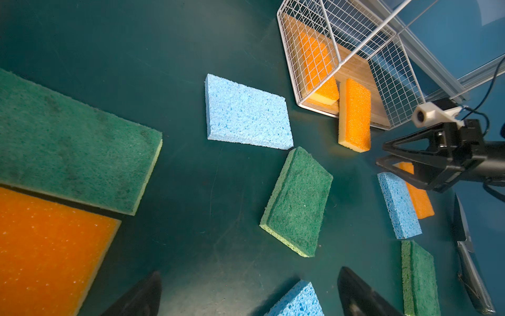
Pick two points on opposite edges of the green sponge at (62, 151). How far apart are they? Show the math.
Real span ≈ 6.6 cm
Opposite edges: (46, 194), (82, 103)
Apparent span = √((82 − 46)² + (194 − 103)²) = 98 px
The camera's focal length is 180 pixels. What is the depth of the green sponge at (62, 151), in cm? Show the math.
Depth = focal length × real span ÷ apparent span = 180 × 6.6 ÷ 98 = 12.1 cm
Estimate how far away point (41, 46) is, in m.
0.153
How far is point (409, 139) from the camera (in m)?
0.269
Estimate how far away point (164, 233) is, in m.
0.156
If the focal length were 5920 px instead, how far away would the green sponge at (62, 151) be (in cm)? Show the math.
Depth = focal length × real span ÷ apparent span = 5920 × 6.6 ÷ 98 = 398.7 cm
